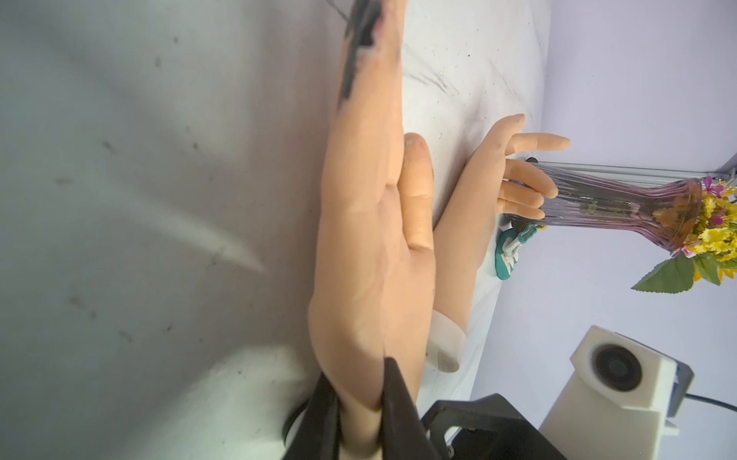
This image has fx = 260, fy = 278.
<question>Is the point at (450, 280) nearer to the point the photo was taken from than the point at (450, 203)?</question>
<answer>Yes</answer>
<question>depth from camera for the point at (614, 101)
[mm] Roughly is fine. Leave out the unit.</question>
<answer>561</answer>
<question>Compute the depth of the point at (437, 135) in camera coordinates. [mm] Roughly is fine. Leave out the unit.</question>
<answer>182</answer>
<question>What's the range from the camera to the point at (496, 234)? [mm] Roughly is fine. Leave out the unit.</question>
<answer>474</answer>
